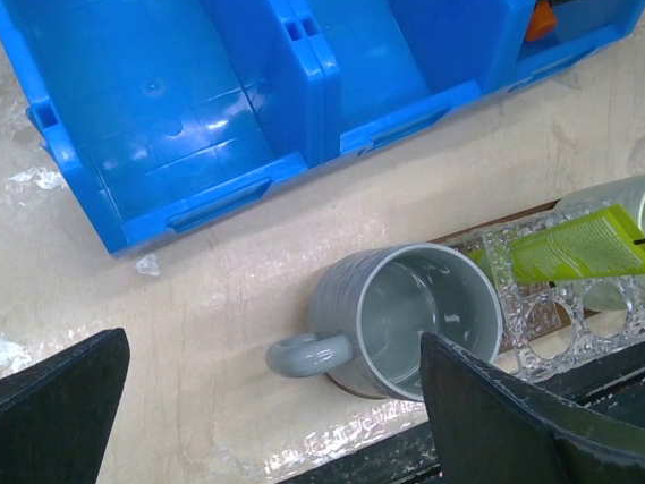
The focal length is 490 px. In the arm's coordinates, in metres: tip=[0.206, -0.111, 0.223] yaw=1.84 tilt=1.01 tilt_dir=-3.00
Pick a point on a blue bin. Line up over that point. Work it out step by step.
Blue bin: at (204, 88)
Spot straight below the gripper: (222, 339)
Error right in the picture ≈ -0.021 m
Error up in the picture ≈ 0.190 m
Picture right, in the arm's axes = (cos(yaw), sin(yaw)) = (cos(1.84), sin(1.84)) = (-0.266, 0.964)
Picture up, in the arm's axes = (-sin(yaw), cos(yaw)) = (-0.964, -0.266)
Move = error right * picture right + error up * picture up = -0.021 * (-0.266, 0.964) + 0.190 * (-0.964, -0.266) = (-0.178, -0.071) m
Target = tip + move = (0.206, -0.111) + (-0.178, -0.071) = (0.028, -0.182) m
Length of the move = sqrt((-0.178)^2 + (-0.071)^2) = 0.192 m
Lined up to begin with (within 0.02 m)? 0.192 >= 0.02, so no
